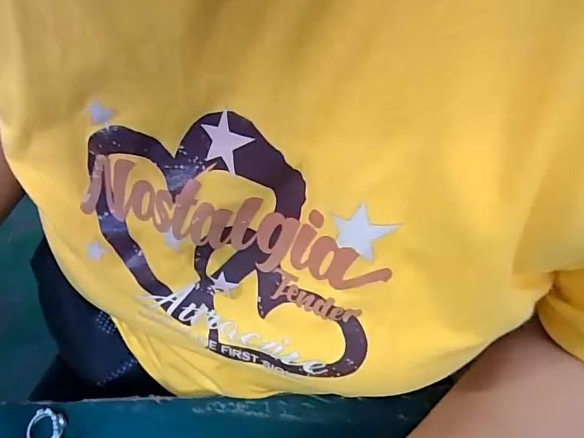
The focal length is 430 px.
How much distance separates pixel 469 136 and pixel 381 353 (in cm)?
10.0

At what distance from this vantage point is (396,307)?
0.17 m

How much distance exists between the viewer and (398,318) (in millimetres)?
176

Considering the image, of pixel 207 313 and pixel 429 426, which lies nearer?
pixel 207 313

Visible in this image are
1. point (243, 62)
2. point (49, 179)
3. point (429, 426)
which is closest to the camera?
point (243, 62)

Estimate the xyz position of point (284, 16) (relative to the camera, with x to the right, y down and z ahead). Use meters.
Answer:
(-0.003, -0.062, 0.135)

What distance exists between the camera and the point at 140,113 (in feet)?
0.56

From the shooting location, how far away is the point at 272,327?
19.8cm

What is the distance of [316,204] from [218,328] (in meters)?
0.09

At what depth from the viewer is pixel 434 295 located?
0.17 meters

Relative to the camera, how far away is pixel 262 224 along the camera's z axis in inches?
7.14

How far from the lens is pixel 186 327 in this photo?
0.709 feet

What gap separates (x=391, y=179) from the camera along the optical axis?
0.15 meters

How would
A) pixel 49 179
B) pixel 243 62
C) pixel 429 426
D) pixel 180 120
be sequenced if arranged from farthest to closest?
pixel 429 426, pixel 49 179, pixel 180 120, pixel 243 62

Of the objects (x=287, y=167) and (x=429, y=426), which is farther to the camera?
(x=429, y=426)

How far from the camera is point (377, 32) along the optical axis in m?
0.13

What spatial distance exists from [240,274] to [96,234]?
7.7 cm

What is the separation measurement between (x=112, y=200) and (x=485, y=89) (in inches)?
6.39

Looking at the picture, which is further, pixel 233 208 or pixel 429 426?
pixel 429 426

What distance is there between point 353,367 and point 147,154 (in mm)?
130

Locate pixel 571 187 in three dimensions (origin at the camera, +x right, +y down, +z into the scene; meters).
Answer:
(0.077, -0.009, 0.133)

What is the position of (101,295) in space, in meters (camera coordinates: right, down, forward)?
(-0.106, 0.042, 0.224)

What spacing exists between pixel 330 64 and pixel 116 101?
0.292 feet
